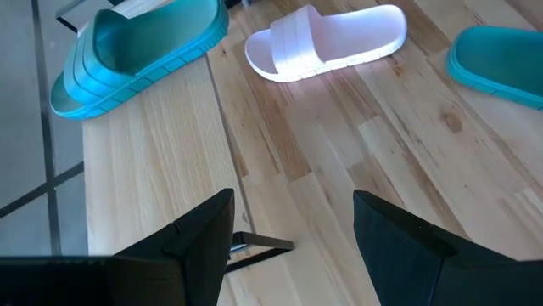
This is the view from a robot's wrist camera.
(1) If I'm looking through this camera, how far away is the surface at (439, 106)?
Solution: 37.8 centimetres
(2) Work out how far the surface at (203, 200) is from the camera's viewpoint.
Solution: 28.2 centimetres
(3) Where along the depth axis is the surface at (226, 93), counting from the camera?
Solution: 49.8 centimetres
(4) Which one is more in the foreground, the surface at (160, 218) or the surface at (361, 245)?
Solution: The surface at (361, 245)
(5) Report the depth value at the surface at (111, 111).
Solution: 35.7 centimetres
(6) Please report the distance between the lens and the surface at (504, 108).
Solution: 35.3 centimetres
